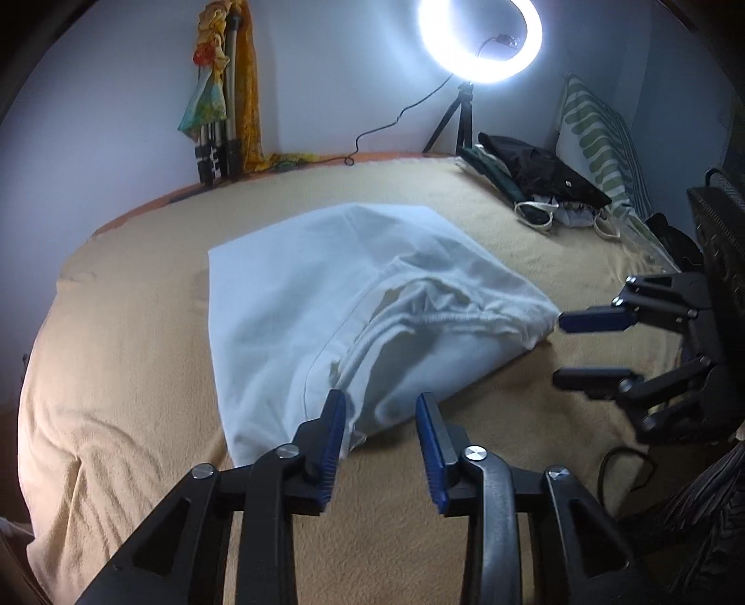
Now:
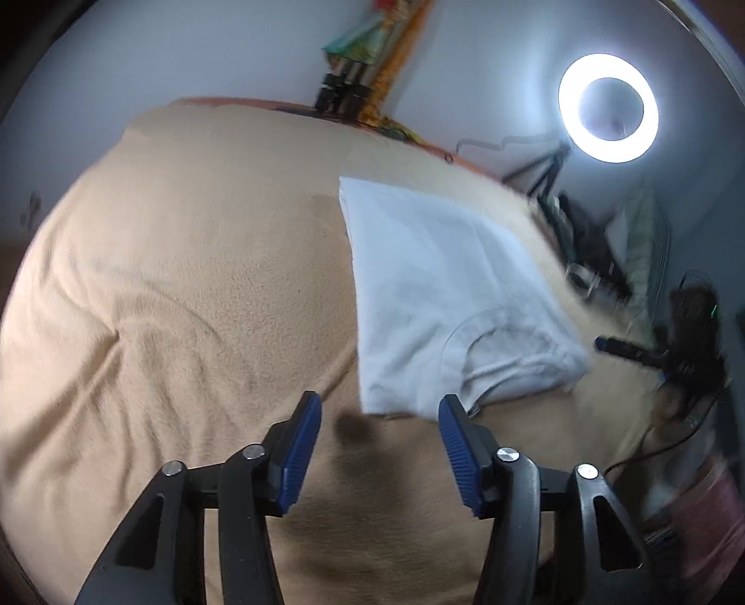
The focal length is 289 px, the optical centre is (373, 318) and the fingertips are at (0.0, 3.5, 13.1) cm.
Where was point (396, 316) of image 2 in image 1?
[250, 361]
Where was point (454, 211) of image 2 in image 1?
[328, 215]
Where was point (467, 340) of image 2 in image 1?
[340, 351]
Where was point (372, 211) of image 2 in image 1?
[233, 269]
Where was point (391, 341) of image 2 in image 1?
[247, 390]
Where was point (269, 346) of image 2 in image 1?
[166, 437]
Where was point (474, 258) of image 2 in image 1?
[346, 253]
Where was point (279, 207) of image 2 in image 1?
[165, 304]
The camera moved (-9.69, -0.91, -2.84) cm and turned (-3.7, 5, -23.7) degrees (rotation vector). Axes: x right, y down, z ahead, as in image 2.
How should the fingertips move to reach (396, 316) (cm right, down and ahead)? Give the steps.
Same point in image 1: (250, 361)
Lens distortion: small
Corrected for the turn = (250, 361) rotated by (3.7, -5, 23.7) degrees = (216, 284)
Shift in x = 216 - 396 = -180 px
Pixels from centre = 216 - 373 = -157 px
Depth = (focal length * move right - pixels from centre * move ahead) / shift = (289 * (-9.69) - (-157) * (-2.84)) / (-180) = (-2800.41 - 445.88) / (-180) = -3246.29 / (-180) = 18.0 cm
Right of the camera = (x - centre x) * depth / focal length = (396 - 373) * 18.0 / 289 = 1.4 cm
Down from the camera = (y - centre y) * depth / focal length = (316 - 318) * 18.0 / 289 = -0.1 cm
From the fingertips = (right, down, depth) - fingertips = (1.4, -0.1, 18.0) - (0.0, 3.5, 13.1) = (1.4, -3.6, 4.9) cm
If I closed now, would that point be between the fingertips? no
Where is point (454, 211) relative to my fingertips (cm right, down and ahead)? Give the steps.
Same point in image 1: (328, 215)
Lens distortion: small
Corrected for the turn = (328, 215) rotated by (3.7, -5, 23.7) degrees = (352, 178)
Shift in x = 352 - 454 = -102 px
Pixels from centre = 352 - 373 = -21 px
Depth = (focal length * move right - pixels from centre * move ahead) / shift = (289 * (-9.69) - (-21) * (-2.84)) / (-102) = (-2800.41 - 59.64) / (-102) = -2860.05 / (-102) = 28.0 cm
Right of the camera ~ 8.5 cm
Down from the camera ~ -11.2 cm
From the fingertips = (right, down, depth) - fingertips = (8.5, -11.2, 28.0) - (0.0, 3.5, 13.1) = (8.5, -14.7, 14.9) cm
If I closed now, would that point be between the fingertips? no
